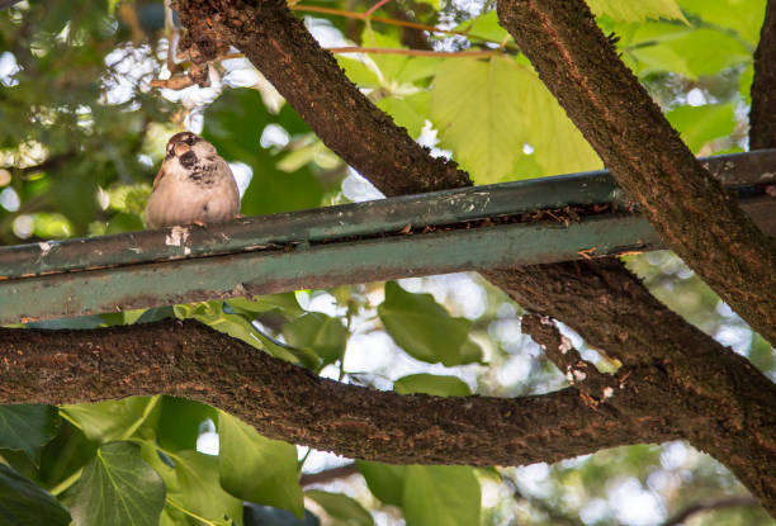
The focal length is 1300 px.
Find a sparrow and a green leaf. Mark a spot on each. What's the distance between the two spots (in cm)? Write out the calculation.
Sparrow: pixel (192, 185), depth ≈ 99.2 cm
Green leaf: pixel (504, 121), depth ≈ 97.9 cm
Offset across the image ≈ 24.2 cm
Depth offset = 99.2 − 97.9 = 1.3 cm
Distance = √(offset across the image² + depth offset²) = √(24.2² + 1.3²) = 24.2 cm
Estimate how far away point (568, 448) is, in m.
0.876
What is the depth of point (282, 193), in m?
1.075
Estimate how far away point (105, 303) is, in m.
0.811
